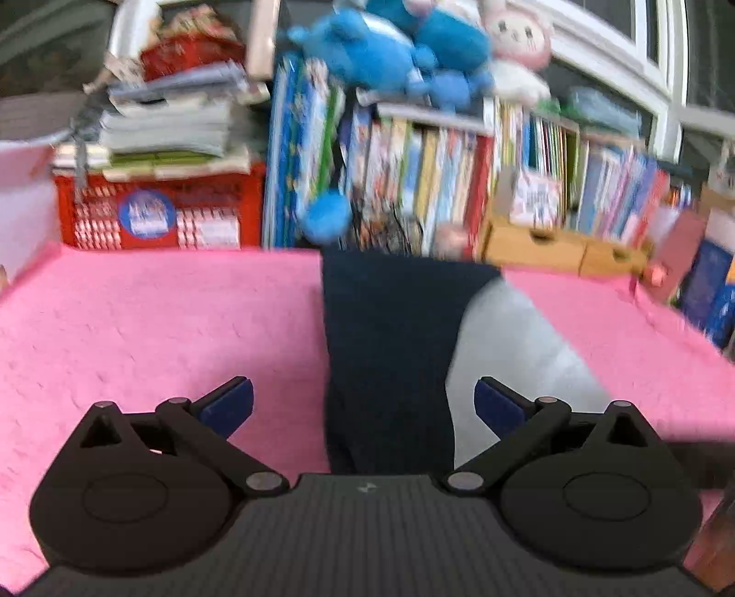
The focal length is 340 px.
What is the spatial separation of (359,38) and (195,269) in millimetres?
389

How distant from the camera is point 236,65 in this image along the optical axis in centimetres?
34.0

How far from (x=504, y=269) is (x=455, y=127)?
0.25m

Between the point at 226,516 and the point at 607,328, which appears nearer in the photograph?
the point at 226,516

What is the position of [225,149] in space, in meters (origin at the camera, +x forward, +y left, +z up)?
(0.354, 0.166, 0.178)

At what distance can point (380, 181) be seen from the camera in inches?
20.21

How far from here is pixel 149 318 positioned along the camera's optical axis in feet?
0.99

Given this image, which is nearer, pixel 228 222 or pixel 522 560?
pixel 522 560

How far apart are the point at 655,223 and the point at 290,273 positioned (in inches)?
31.55

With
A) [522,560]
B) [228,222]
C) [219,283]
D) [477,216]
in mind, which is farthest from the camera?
[477,216]

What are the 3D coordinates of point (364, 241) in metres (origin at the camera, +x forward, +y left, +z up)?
(0.540, 0.003, 0.093)

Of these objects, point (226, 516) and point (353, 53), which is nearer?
point (226, 516)

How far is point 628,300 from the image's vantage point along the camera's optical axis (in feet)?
1.79

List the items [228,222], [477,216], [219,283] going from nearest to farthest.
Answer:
[219,283] → [228,222] → [477,216]

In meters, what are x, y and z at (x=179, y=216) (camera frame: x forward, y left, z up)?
(0.435, 0.269, 0.121)

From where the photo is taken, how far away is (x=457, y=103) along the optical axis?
47.5 centimetres

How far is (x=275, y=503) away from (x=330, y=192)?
0.47 m

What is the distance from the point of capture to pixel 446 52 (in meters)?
0.43

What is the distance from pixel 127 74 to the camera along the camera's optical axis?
1.228 ft

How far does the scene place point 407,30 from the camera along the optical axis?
422 millimetres

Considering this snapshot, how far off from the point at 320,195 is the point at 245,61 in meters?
0.23

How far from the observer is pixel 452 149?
50.8 centimetres

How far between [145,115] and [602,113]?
0.82 m
